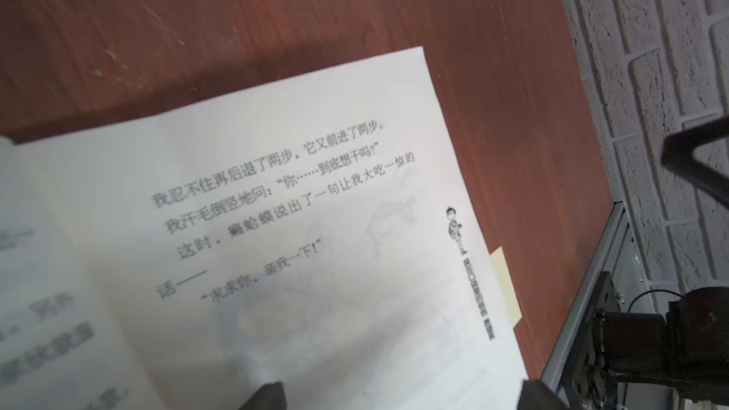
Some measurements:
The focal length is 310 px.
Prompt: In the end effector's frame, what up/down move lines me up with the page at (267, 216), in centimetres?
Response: up 3.6 centimeters

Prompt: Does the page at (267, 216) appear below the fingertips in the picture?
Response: no

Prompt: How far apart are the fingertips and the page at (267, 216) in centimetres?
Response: 7.4 centimeters

